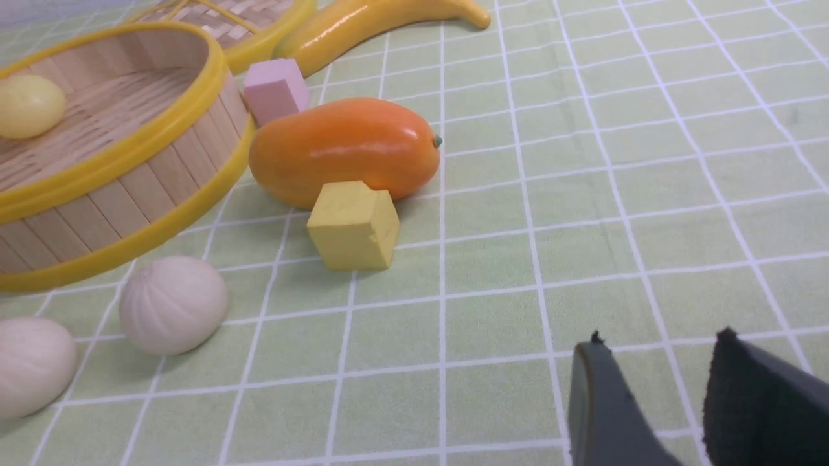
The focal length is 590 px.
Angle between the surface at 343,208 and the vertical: 89 degrees
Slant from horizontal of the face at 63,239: 88 degrees
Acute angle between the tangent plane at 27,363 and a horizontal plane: 62 degrees
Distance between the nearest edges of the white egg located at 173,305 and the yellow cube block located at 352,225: 0.05 m
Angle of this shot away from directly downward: 48 degrees
